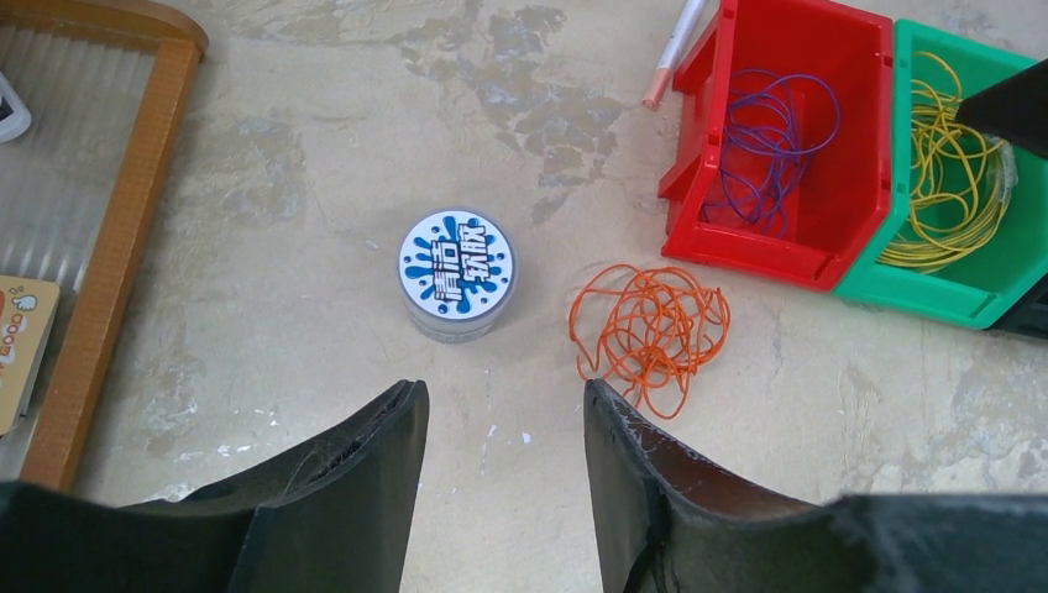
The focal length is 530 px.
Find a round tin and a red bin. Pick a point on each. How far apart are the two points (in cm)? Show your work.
Round tin: at (456, 250), depth ~ 27.7 cm
Red bin: at (817, 37), depth ~ 35.6 cm
Offset in the image plane ~ 27.8 cm
Depth offset = 35.6 - 27.7 = 7.9 cm
Distance = sqrt(offset in the image plane**2 + depth offset**2) = sqrt(27.8**2 + 7.9**2) = 28.9 cm
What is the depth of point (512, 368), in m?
0.339
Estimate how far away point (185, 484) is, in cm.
29.6
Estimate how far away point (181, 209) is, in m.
0.326
